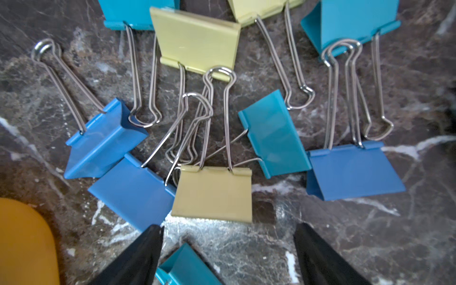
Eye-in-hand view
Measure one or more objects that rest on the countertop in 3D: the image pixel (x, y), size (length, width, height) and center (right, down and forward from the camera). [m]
- blue binder clip: [99, 144], [0.101, 0.053, 0.022], [-0.109, -0.029, 0.110] m
- blue binder clip: [362, 169], [0.092, 0.051, 0.024], [0.078, -0.015, 0.110] m
- blue binder clip: [272, 133], [0.050, 0.027, 0.023], [0.030, -0.003, 0.111] m

